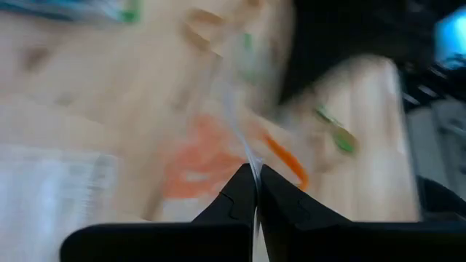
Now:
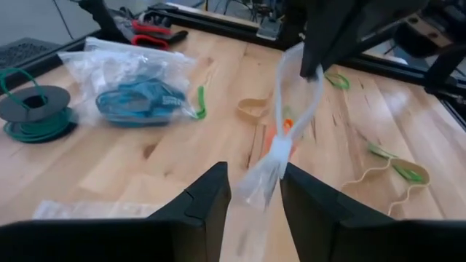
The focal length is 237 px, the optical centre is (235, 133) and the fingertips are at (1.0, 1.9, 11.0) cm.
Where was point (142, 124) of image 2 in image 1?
[29, 10]
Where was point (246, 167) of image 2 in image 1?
[181, 108]
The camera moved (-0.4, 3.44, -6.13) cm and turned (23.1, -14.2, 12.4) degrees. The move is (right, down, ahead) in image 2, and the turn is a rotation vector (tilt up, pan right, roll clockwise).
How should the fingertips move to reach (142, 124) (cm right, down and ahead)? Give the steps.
Same point in image 1: (29, 10)
Lens distortion: small
Corrected for the turn = (29, 10) rotated by (-23.1, 14.2, -12.4) degrees = (118, 154)
Disparity in y = 154 - 124 = 30 px
Pixels from centre = 154 - 133 = 21 px
Depth = (focal length * move down - pixels from centre * move ahead) / disparity = (237 * 3.44 - 21 * (-6.13)) / 30 = (815.28 - (-128.73)) / 30 = 944.01 / 30 = 31.5 cm
Right of the camera = (x - centre x) * depth / focal length = (142 - 235) * 31.5 / 237 = -12.4 cm
Down from the camera = (y - centre y) * depth / focal length = (124 - 133) * 31.5 / 237 = -1.2 cm
From the fingertips = (right, down, depth) - fingertips = (-12.4, -1.2, 31.5) - (1.0, 1.9, 11.0) = (-13.4, -3.1, 20.5) cm
Would closing now pinch that exact spot? no
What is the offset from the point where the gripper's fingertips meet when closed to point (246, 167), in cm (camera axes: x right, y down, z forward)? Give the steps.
Same point in image 1: (181, 108)
Lens distortion: small
Corrected for the turn = (181, 108) rotated by (-23.1, 14.2, -12.4) degrees = (246, 211)
Disparity in y = 211 - 167 = 44 px
Pixels from centre = 211 - 133 = 78 px
Depth = (focal length * move down - pixels from centre * move ahead) / disparity = (237 * 3.44 - 78 * (-6.13)) / 44 = (815.28 - (-478.14)) / 44 = 1293.42 / 44 = 29.4 cm
Right of the camera = (x - centre x) * depth / focal length = (246 - 235) * 29.4 / 237 = 1.4 cm
Down from the camera = (y - centre y) * depth / focal length = (167 - 133) * 29.4 / 237 = 4.2 cm
From the fingertips = (right, down, depth) - fingertips = (1.4, 4.2, 29.4) - (1.0, 1.9, 11.0) = (0.4, 2.3, 18.4) cm
Would closing now pinch that exact spot? no
